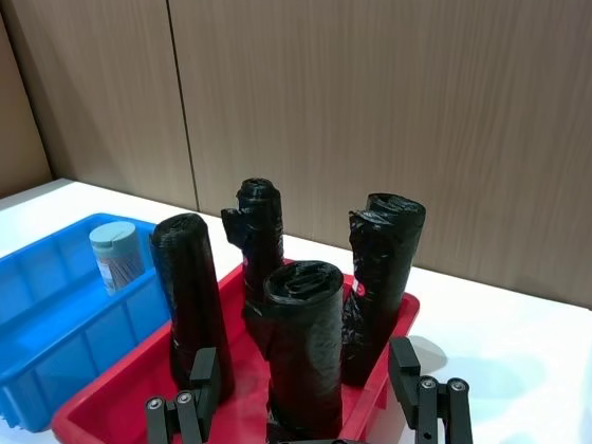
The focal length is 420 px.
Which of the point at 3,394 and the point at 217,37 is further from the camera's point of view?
the point at 217,37

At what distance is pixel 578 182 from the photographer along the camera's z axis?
1.352 feet

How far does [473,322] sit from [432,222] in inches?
5.00

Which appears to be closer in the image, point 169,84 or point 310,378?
point 310,378

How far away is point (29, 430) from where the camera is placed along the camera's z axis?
1.075 feet

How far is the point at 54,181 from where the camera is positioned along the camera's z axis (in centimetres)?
87.4

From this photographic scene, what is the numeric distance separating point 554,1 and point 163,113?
529mm

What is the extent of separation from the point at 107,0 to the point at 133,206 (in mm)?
329

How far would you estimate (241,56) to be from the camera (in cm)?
54.9

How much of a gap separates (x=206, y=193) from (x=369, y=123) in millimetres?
309

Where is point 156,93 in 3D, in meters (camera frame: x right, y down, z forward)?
(-0.218, -0.202, 0.652)

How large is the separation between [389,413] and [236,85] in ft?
1.462

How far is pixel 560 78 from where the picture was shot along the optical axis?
15.18 inches

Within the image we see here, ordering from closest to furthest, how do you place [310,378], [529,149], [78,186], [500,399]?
1. [310,378]
2. [500,399]
3. [529,149]
4. [78,186]

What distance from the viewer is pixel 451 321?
1.470ft

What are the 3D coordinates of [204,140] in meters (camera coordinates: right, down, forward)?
(-0.141, -0.126, 0.641)

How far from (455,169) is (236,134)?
307 mm

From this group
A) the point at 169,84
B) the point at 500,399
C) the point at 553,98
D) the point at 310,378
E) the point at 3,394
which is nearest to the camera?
the point at 310,378

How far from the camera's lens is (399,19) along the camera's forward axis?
0.435m

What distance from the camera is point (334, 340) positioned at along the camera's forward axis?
0.237 metres

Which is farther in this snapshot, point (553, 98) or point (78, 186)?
point (78, 186)

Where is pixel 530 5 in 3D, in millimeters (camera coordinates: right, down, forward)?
(212, -196, 375)

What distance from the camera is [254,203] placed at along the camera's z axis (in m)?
0.360
